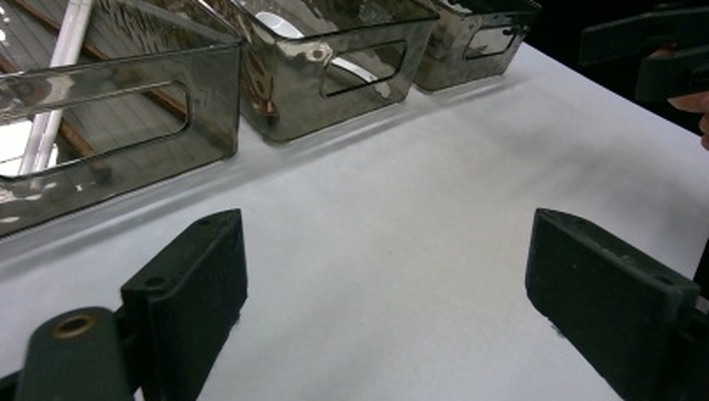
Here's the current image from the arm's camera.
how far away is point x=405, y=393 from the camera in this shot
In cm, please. 16.8
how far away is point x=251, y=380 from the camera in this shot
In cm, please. 15.7
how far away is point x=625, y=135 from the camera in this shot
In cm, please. 41.7
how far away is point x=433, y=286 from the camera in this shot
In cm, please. 21.3
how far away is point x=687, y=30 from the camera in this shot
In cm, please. 24.4
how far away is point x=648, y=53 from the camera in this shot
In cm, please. 26.1
